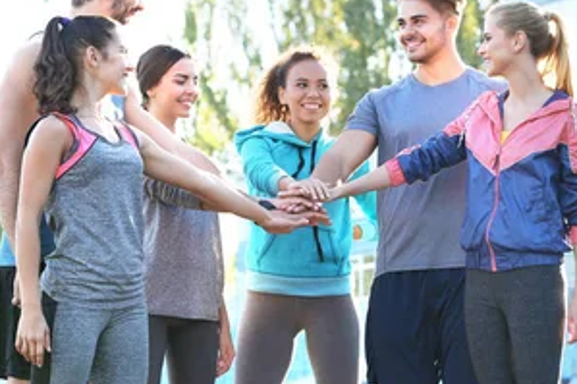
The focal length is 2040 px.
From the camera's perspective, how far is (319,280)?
7.51m

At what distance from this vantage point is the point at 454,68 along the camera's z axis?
7503 mm

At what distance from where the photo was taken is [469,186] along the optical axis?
697cm

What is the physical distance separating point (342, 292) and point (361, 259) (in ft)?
141

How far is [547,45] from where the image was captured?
23.1 ft

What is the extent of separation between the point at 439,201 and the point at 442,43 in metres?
0.58

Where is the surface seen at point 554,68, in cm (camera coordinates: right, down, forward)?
(92, -43, 706)

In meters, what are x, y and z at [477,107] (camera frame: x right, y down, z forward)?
(0.66, -0.29, 7.07)

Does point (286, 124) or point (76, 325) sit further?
point (286, 124)

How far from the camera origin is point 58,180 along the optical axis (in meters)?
6.47

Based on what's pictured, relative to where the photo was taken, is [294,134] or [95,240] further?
[294,134]

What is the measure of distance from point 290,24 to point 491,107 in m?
44.3

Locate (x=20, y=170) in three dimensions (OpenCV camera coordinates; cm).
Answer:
(-90, -7, 681)

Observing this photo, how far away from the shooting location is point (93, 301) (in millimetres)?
6417

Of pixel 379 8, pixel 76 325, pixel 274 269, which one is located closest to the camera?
pixel 76 325

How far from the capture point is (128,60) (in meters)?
6.63

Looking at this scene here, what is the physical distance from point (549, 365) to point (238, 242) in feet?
168

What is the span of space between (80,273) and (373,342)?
4.28 feet

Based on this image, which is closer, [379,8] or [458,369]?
[458,369]

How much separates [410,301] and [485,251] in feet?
1.74

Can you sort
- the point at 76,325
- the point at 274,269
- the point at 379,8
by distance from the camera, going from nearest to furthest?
the point at 76,325, the point at 274,269, the point at 379,8

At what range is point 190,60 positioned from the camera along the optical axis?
7699 mm

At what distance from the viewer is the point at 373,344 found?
23.8 ft
